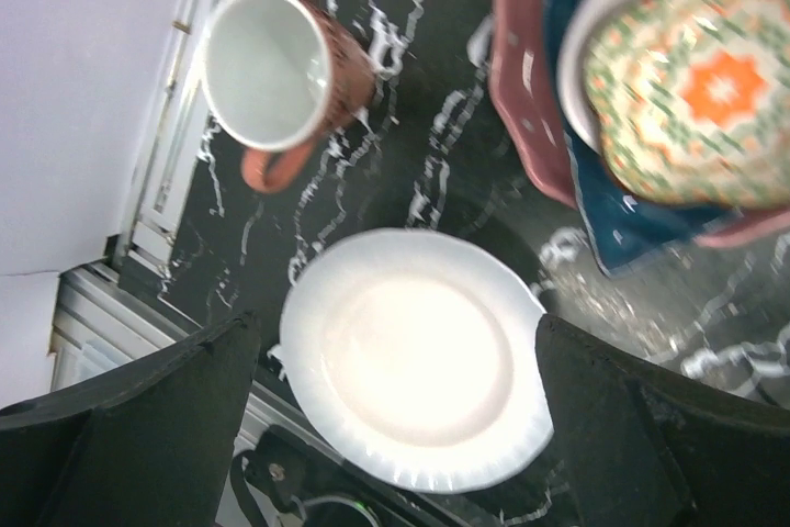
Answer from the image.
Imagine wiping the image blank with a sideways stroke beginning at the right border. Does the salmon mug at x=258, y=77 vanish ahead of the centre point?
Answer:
No.
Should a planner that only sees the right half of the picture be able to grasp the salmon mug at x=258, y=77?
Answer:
No.
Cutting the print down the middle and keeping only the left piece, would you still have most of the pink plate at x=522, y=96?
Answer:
No.
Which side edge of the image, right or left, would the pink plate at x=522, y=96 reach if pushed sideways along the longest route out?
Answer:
Left.
